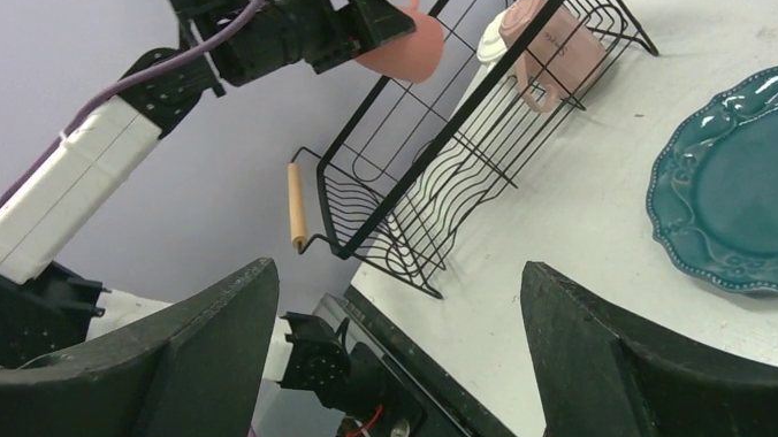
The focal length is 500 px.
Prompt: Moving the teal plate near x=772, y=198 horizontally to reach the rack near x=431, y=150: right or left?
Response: Left.

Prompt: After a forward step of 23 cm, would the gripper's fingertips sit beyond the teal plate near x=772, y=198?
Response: Yes.

